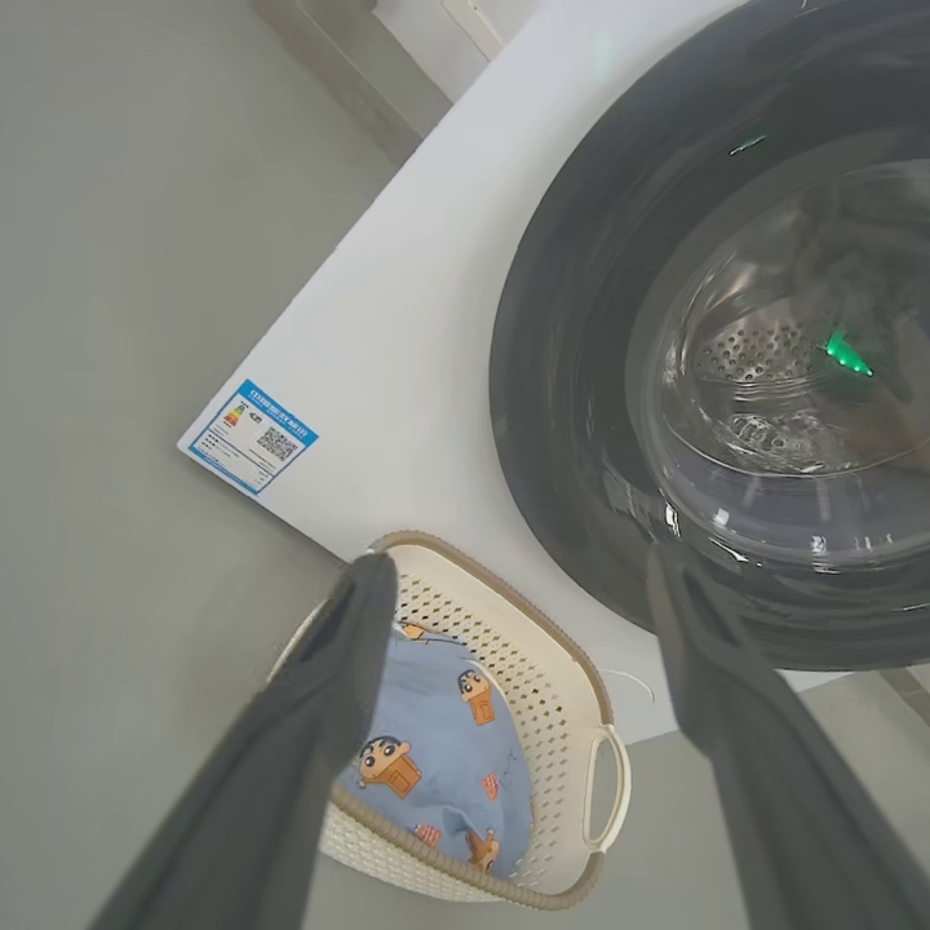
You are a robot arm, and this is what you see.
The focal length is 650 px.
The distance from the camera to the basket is 56.0 centimeters.
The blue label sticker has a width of 6.2 centimeters.
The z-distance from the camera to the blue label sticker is 48.7 centimeters.
